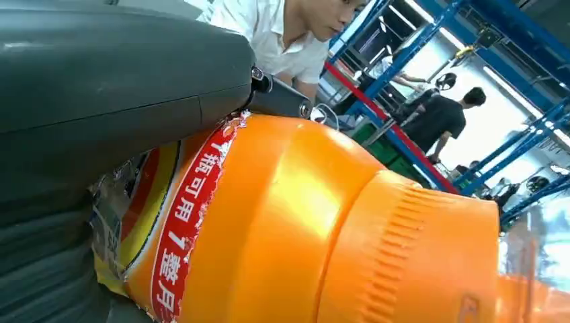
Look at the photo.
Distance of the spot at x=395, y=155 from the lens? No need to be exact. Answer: About 2.00 meters.
